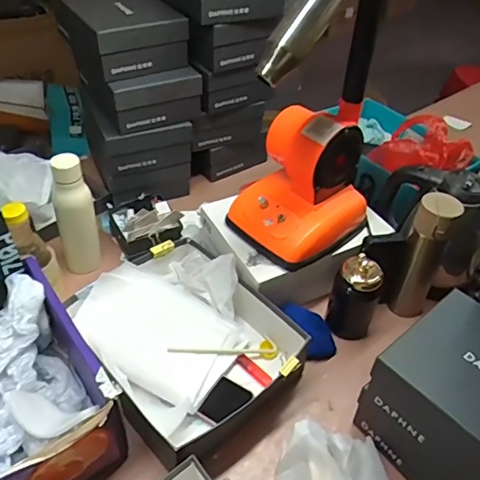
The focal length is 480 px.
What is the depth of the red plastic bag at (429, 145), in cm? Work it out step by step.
Endpoints: (367, 155), (474, 152)
True span ≈ 21.8 cm
Span in pixels = √((474 − 367)² + (155 − 152)²) = 107 px
Depth = focal length × true span ÷ span in pixels = 480 × 21.8 ÷ 107 = 97.8 cm
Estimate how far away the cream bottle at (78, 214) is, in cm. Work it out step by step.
Endpoints: (63, 153), (87, 274)
True span ≈ 22.2 cm
Span in pixels = √((87 − 63)² + (274 − 153)²) = 123 px
Depth = focal length × true span ÷ span in pixels = 480 × 22.2 ÷ 123 = 86.6 cm
